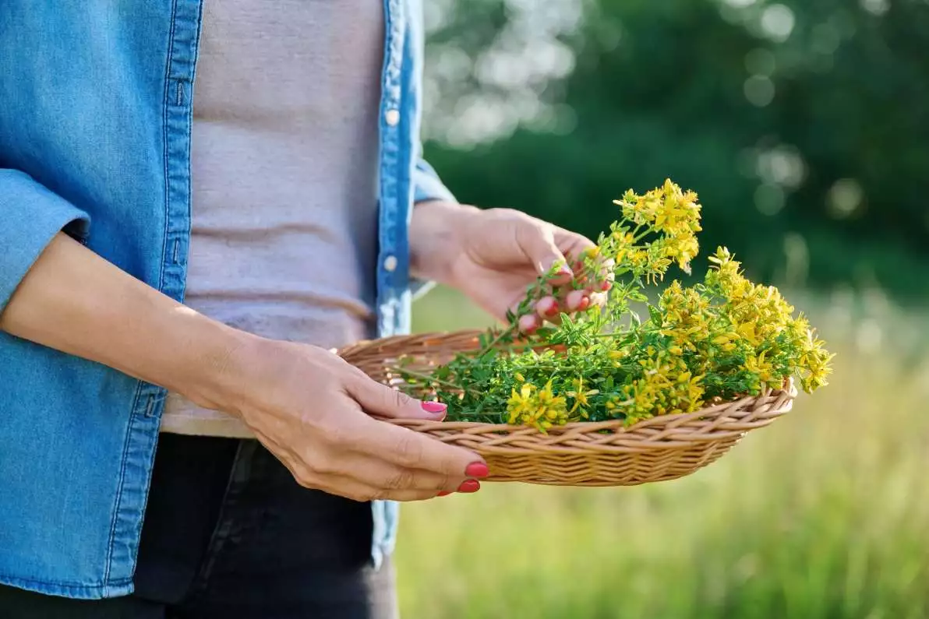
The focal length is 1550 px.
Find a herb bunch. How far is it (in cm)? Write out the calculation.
Pixel: (628, 343)
Opposite edges: (412, 388), (792, 306)
Size in pixels = sqrt((792 - 412)^2 + (388 - 306)^2) = 389 px
Real size ≈ 27.9 cm
Depth = focal length * real size / size in pixels = 1550 * 27.9 / 389 = 111.2 cm
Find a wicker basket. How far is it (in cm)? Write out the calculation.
Pixel: (574, 439)
Opposite edges: (343, 357), (789, 409)
Size in pixels = sqrt((789 - 343)^2 + (409 - 357)^2) = 449 px
Real size ≈ 30.0 cm
Depth = focal length * real size / size in pixels = 1550 * 30.0 / 449 = 103.6 cm
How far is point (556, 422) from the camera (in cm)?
103.9
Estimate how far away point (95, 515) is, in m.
1.093
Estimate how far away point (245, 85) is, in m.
1.143
